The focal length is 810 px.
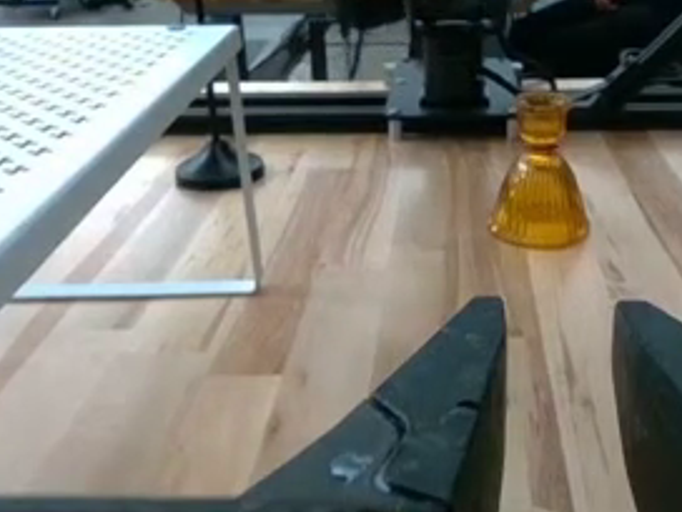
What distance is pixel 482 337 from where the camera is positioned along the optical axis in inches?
3.59

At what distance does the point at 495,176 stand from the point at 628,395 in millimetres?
544

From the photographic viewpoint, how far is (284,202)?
0.60 meters

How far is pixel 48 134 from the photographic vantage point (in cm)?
28.7

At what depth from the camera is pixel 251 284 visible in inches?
19.43

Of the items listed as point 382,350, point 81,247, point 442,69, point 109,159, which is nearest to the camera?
point 109,159

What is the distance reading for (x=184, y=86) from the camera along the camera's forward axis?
348mm

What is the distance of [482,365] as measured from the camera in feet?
0.27

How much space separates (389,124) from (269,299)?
0.30 meters

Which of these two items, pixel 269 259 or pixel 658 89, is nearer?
pixel 269 259

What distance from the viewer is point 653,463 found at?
0.08 meters

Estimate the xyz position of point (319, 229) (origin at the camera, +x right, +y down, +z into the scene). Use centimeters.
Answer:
(-1.2, -1.8, 55.8)

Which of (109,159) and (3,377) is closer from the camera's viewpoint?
(109,159)

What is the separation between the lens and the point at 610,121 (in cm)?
71.2

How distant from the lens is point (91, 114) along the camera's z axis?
0.30 meters

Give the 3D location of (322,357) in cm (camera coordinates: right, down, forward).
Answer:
(-0.7, 5.0, 41.9)

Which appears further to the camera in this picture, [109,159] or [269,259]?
[269,259]

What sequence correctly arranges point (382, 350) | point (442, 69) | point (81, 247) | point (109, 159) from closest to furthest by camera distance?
point (109, 159)
point (382, 350)
point (81, 247)
point (442, 69)

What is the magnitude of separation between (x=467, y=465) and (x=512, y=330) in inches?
14.55

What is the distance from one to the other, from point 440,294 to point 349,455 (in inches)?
15.75

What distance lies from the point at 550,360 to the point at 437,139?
34.9cm

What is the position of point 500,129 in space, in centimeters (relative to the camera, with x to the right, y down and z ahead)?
(14.4, -11.4, 71.7)

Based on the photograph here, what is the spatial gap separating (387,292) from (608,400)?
151mm
